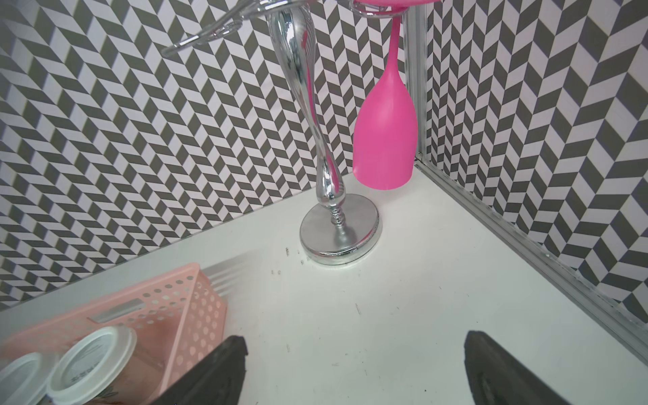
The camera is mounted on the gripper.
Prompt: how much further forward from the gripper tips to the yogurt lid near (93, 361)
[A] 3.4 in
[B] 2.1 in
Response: A

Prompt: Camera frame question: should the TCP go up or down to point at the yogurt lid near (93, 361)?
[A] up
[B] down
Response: B

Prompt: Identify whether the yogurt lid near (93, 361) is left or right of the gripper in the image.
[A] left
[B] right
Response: A

